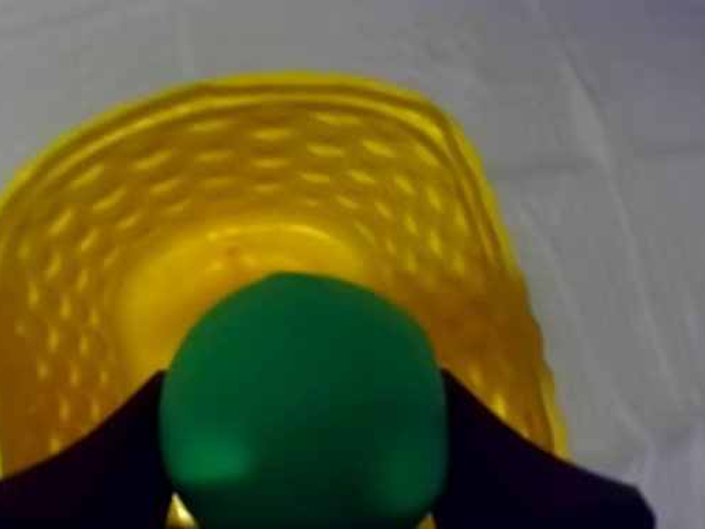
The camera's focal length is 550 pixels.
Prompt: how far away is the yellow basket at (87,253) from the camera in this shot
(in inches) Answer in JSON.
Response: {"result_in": 8.4}

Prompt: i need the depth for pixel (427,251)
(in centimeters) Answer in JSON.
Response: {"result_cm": 22.7}

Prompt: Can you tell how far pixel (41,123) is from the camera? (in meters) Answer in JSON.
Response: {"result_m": 0.276}

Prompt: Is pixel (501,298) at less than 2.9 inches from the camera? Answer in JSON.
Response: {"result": false}

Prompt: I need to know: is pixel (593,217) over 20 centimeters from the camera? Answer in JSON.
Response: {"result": true}

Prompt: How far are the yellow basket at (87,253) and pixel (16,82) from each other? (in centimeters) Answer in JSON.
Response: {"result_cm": 16.3}

